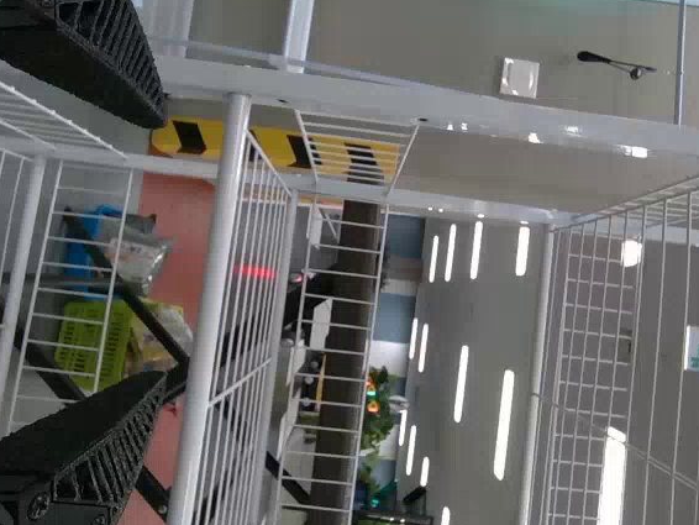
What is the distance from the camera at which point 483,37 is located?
5.081 feet

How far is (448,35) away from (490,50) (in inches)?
5.71

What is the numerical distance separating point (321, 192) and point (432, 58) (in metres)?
1.23

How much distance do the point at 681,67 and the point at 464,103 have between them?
170.9 centimetres

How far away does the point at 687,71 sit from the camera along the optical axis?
1.53m

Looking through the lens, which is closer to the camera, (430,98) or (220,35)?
(430,98)

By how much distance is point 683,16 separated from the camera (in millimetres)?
1517

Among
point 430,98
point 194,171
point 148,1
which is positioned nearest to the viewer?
point 430,98

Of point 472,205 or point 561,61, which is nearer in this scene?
point 472,205

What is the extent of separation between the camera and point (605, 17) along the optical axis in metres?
1.55

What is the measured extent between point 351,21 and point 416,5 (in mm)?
223

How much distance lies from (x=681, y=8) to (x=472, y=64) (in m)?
0.70

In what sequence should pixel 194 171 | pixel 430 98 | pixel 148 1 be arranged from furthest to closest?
pixel 148 1 > pixel 194 171 > pixel 430 98

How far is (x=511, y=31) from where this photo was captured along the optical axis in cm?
155.0

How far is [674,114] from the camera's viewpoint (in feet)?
4.91

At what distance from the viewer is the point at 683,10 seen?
4.971 ft

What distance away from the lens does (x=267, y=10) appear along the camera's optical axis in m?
1.57

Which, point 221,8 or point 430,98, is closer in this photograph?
point 430,98

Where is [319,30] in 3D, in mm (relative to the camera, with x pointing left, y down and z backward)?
(99, -762, -1566)

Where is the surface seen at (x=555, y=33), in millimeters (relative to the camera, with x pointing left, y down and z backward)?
(-677, -753, -1549)

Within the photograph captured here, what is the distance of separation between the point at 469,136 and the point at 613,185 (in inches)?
18.87

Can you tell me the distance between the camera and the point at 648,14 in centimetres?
154.5

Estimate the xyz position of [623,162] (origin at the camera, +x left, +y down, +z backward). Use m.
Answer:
(-0.872, -0.319, -1.508)
